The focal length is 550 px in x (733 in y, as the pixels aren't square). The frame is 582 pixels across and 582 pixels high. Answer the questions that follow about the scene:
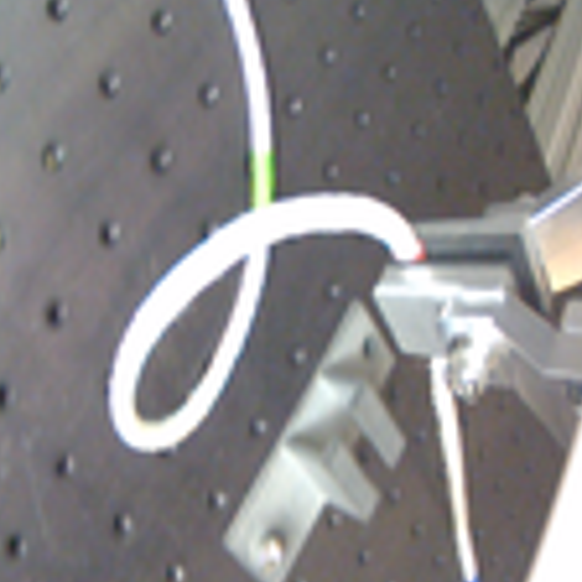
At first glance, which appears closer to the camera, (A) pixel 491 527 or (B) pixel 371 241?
(B) pixel 371 241

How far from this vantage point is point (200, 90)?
17.5cm

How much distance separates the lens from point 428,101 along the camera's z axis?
9.55 inches

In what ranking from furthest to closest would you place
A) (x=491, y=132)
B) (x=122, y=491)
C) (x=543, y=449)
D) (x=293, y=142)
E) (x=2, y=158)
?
(x=543, y=449) → (x=491, y=132) → (x=293, y=142) → (x=122, y=491) → (x=2, y=158)

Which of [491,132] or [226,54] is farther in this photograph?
[491,132]

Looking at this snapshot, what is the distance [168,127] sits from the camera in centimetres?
16.9

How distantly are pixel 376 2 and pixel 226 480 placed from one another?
0.160 metres

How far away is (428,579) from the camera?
25.3cm

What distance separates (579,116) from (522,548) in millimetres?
250

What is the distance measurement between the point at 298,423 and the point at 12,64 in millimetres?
134

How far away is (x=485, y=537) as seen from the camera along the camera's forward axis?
0.920ft

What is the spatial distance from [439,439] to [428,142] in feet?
0.345

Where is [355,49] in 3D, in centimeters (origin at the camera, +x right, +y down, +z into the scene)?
(2.7, -7.5, 21.5)

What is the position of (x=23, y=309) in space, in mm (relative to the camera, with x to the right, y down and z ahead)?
(-76, 4, 144)

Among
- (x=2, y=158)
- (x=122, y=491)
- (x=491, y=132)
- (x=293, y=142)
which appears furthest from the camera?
(x=491, y=132)

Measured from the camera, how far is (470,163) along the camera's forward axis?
0.262m

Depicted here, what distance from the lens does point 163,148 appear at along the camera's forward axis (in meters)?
0.168

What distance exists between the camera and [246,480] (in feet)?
0.622

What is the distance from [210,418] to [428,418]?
113mm

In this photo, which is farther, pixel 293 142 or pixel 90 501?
pixel 293 142

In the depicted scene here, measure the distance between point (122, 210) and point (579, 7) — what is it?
43.2 cm

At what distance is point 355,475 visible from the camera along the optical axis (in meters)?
0.183

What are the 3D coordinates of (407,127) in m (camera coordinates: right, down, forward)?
(0.052, -0.054, 0.234)
